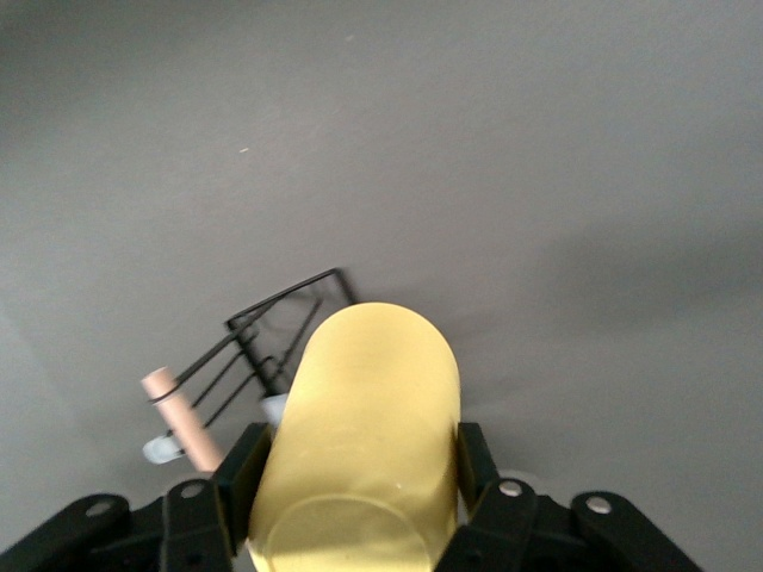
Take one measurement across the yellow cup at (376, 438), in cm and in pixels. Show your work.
Real size ≈ 5.2 cm
Edge pixels: (277, 435), (454, 442)
Size in the image = √((454 - 277)² + (442 - 435)²) = 177 px
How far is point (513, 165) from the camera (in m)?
0.357
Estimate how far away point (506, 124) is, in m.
0.349
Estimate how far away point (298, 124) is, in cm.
38.0
